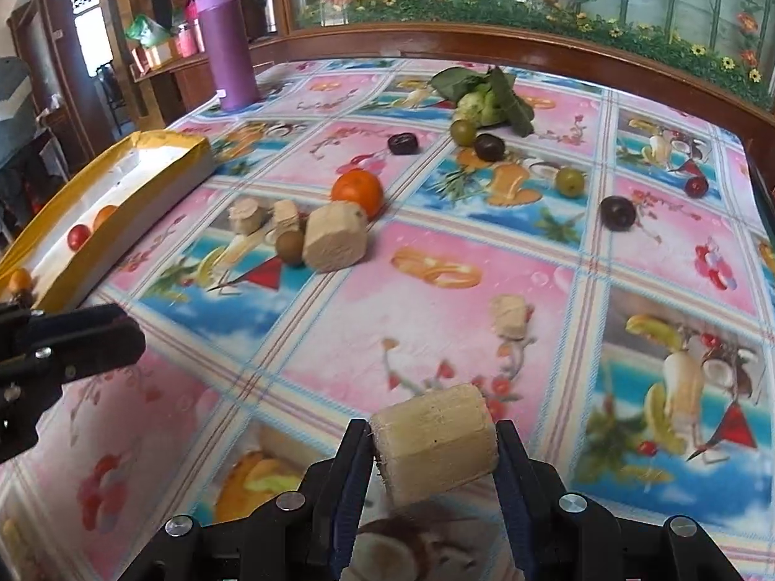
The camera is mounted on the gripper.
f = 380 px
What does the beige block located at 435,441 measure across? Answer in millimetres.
~35 mm
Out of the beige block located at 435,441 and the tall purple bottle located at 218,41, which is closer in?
the beige block
